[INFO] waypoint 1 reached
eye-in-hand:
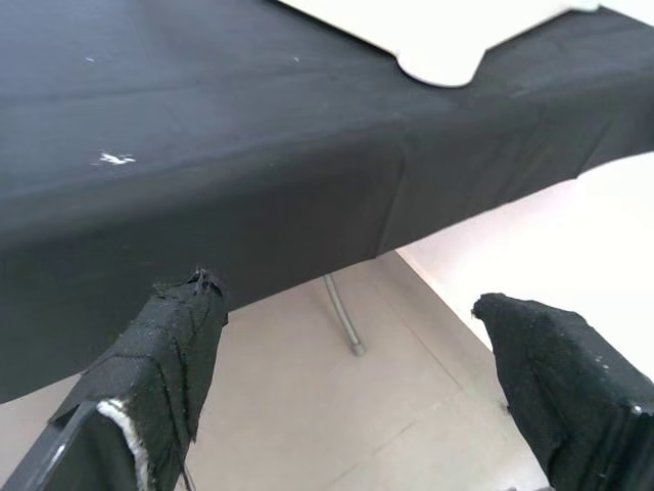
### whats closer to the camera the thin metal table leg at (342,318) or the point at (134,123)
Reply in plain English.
In the comparison between the thin metal table leg at (342,318) and the point at (134,123), the closer to the camera is the point at (134,123).

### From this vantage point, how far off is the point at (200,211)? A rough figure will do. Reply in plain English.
The distance between the camera and the point at (200,211) comes out to 9 in.

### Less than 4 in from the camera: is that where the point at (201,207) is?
no

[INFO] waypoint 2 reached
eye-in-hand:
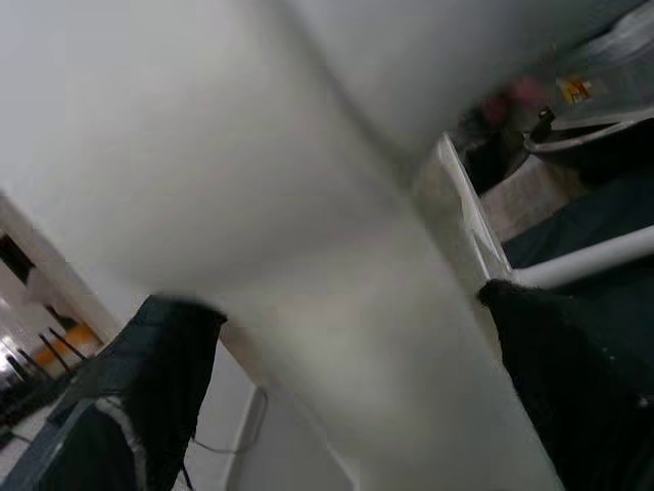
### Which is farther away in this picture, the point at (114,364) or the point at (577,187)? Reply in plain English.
Seen from the camera, of the point at (114,364) and the point at (577,187) the further one is the point at (577,187).

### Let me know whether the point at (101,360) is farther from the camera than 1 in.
yes

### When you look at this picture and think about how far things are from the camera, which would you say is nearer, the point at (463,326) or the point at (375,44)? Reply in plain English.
Of the point at (463,326) and the point at (375,44), the camera is closer to the point at (375,44).

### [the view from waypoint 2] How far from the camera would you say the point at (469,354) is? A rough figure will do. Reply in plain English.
The camera is separated from the point at (469,354) by 3 in.

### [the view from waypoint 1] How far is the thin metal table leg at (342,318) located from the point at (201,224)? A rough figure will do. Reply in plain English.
The Euclidean distance from the thin metal table leg at (342,318) to the point at (201,224) measures 27 in.

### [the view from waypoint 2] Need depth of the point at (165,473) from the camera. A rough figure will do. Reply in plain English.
The scene depth at the point at (165,473) is 3 in.

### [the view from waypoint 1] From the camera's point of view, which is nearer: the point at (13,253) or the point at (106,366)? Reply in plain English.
Comparing the point at (13,253) and the point at (106,366), the smaller distance from the camera belongs to the point at (106,366).

